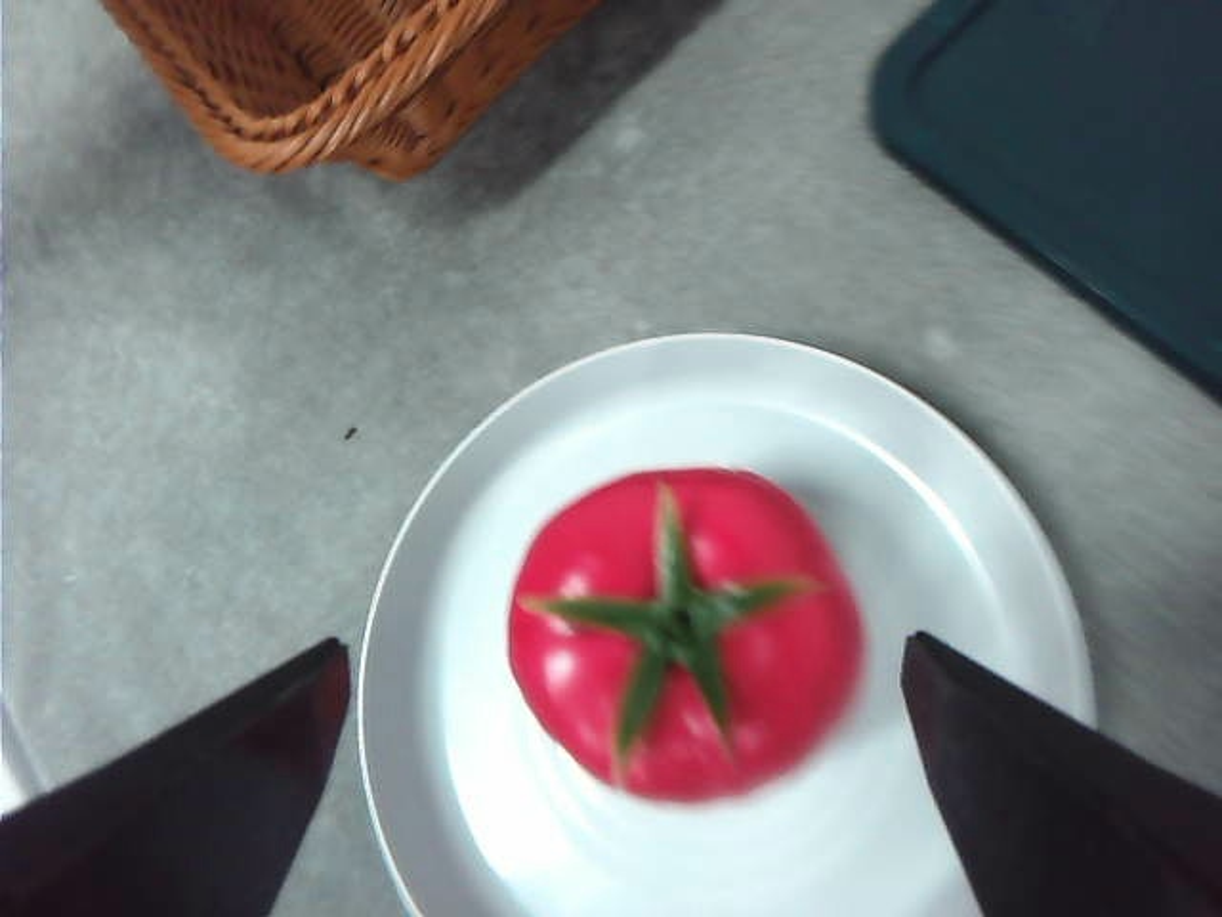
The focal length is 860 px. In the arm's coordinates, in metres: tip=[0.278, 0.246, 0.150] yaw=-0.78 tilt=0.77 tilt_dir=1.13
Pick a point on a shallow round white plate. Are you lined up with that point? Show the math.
Shallow round white plate: at (489, 822)
Going straight down, the gripper lands at: (705, 691)
Gap right in the picture ≈ -0.075 m
Gap up in the picture ≈ -0.028 m
Picture right, in the arm's axes = (cos(yaw), sin(yaw)) = (cos(-0.78), sin(-0.78)) = (0.711, -0.703)
Picture up, in the arm's axes = (-sin(yaw), cos(yaw)) = (0.703, 0.711)
Move = gap right · picture right + gap up · picture up = -0.075 · (0.711, -0.703) + (-0.028) · (0.703, 0.711) = (-0.073, 0.033) m
New position = tip + move = (0.278, 0.246) + (-0.073, 0.033) = (0.205, 0.279) m
Distance to move = √((-0.073)² + 0.033²) = 0.080 m
Lined up (within 0.02 m)? 0.080 ≥ 0.02, so no
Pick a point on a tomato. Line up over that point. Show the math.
Tomato: at (684, 629)
Going straight down, the gripper lands at: (705, 691)
Gap right in the picture ≈ -0.003 m
Gap up in the picture ≈ 0.012 m
Picture right, in the arm's axes = (cos(yaw), sin(yaw)) = (cos(-0.78), sin(-0.78)) = (0.711, -0.703)
Picture up, in the arm's axes = (-sin(yaw), cos(yaw)) = (0.703, 0.711)
Move = gap right · picture right + gap up · picture up = -0.003 · (0.711, -0.703) + 0.012 · (0.703, 0.711) = (0.006, 0.011) m
New position = tip + move = (0.278, 0.246) + (0.006, 0.011) = (0.284, 0.257) m
Distance to move = √(0.006² + 0.011²) = 0.013 m
Lined up before the move (within 0.02 m)? 0.013 < 0.02, so yes
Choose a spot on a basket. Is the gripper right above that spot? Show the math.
Basket: at (291, 85)
Going straight down, the gripper lands at: (705, 691)
Gap right in the picture ≈ -0.152 m
Gap up in the picture ≈ 0.215 m
Picture right, in the arm's axes = (cos(yaw), sin(yaw)) = (cos(-0.78), sin(-0.78)) = (0.711, -0.703)
Picture up, in the arm's axes = (-sin(yaw), cos(yaw)) = (0.703, 0.711)
Move = gap right · picture right + gap up · picture up = -0.152 · (0.711, -0.703) + 0.215 · (0.703, 0.711) = (0.043, 0.260) m
New position = tip + move = (0.278, 0.246) + (0.043, 0.260) = (0.321, 0.506) m
Distance to move = √(0.043² + 0.260²) = 0.264 m
Lined up (within 0.02 m)? 0.264 ≥ 0.02, so no
